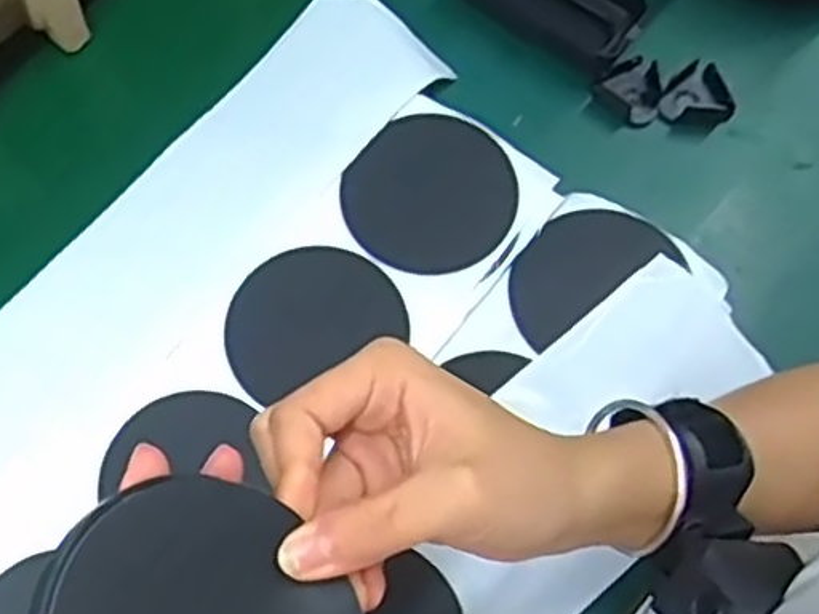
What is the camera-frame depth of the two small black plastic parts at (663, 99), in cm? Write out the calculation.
Edge pixels: (594, 94), (734, 101)
Physical span parallel to the image plane ≈ 8.0 cm
Span in the image = √((734 - 594)² + (101 - 94)²) = 140 px
Focal length ≈ 970 px
Depth = focal length · physical span / span in the image = 970 · 8.0 / 140 = 55.4 cm
